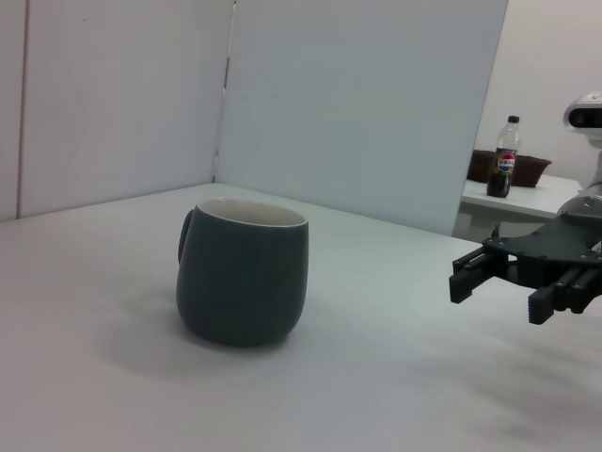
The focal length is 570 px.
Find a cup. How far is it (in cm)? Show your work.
Location: (242, 273)
Endpoints: (179, 267), (306, 280)
Size in pixels = sqrt((306 - 179)**2 + (280 - 267)**2) = 128 px
Actual size ~ 9.1 cm
Depth = focal length * actual size / size in pixels = 570 * 9.1 / 128 = 40.5 cm
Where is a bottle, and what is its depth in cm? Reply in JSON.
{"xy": [506, 158], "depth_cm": 167.1}
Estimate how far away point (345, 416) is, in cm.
32.9
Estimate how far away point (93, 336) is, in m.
0.377
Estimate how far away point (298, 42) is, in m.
0.878
